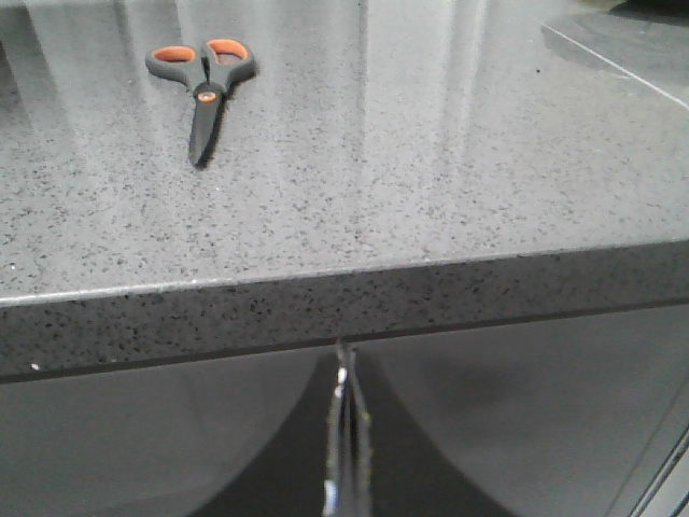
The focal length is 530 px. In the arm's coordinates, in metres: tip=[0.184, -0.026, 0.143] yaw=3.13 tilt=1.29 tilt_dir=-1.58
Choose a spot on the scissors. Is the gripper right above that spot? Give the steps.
Scissors: pixel (223, 64)
Where the gripper would land: (357, 492)
Offset right in the picture ≈ -0.086 m
Offset up in the picture ≈ 0.314 m
Picture right, in the arm's axes = (cos(yaw), sin(yaw)) = (cos(3.13), sin(3.13)) = (-1.000, 0.012)
Picture up, in the arm's axes = (-sin(yaw), cos(yaw)) = (-0.012, -1.000)
Move = offset right × picture right + offset up × picture up = -0.086 × (-1.000, 0.012) + 0.314 × (-0.012, -1.000) = (0.082, -0.315) m
Goal = tip + move = (0.184, -0.026) + (0.082, -0.315) = (0.266, -0.341) m
Length of the move = √(0.082² + (-0.315)²) = 0.325 m
Lined up (within 0.02 m)? 0.325 ≥ 0.02, so no
